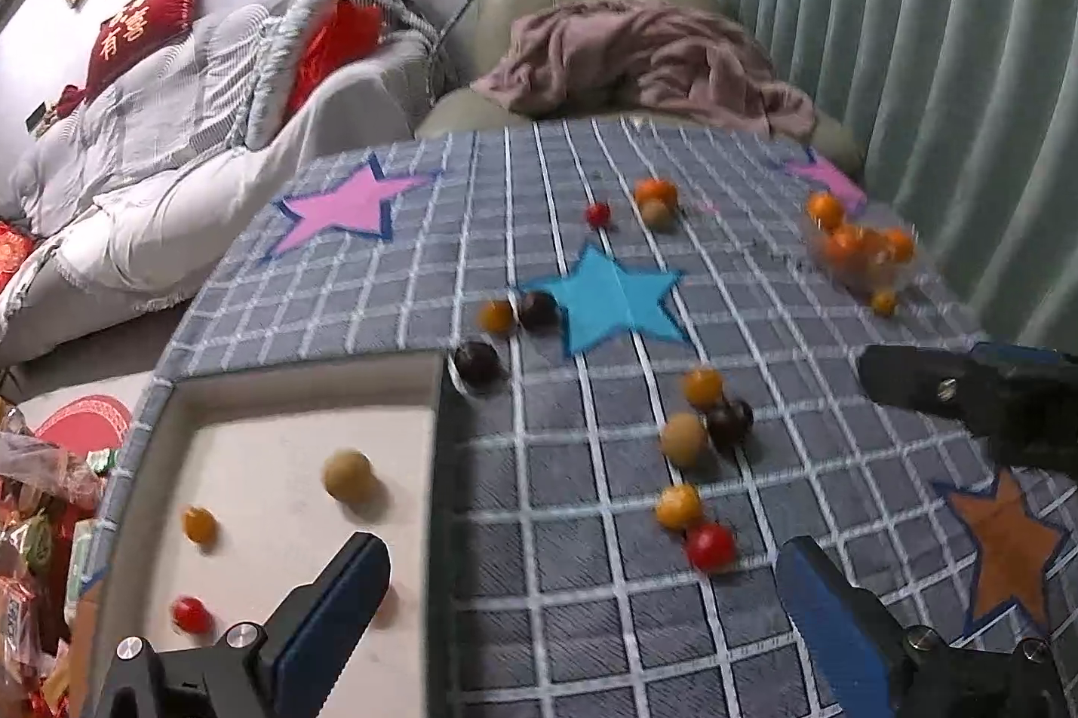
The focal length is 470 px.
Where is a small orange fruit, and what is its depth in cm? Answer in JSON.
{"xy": [678, 504], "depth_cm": 20.7}
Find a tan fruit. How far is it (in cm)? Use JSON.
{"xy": [682, 437], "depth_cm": 22.7}
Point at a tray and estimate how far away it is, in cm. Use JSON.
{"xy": [436, 492], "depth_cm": 19.9}
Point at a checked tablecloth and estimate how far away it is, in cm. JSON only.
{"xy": [575, 717], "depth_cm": 16.2}
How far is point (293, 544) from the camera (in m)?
0.199
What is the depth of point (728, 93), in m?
0.775
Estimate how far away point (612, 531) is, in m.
0.217
